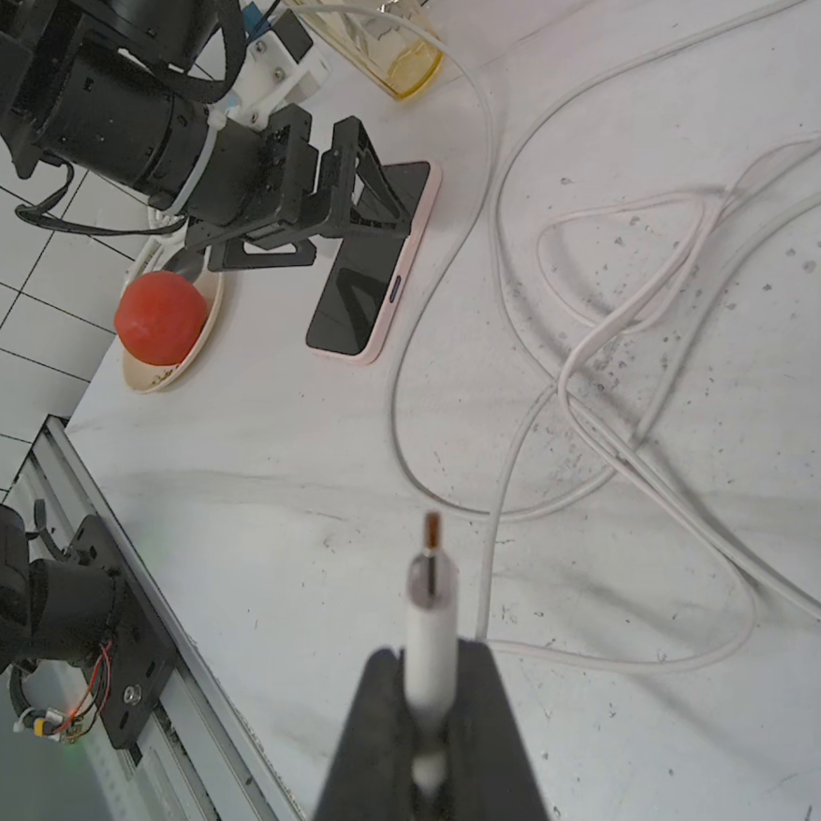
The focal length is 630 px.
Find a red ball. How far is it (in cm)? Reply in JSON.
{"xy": [163, 310], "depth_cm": 55.6}
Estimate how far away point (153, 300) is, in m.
0.557
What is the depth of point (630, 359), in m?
0.318
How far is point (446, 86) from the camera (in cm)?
50.9
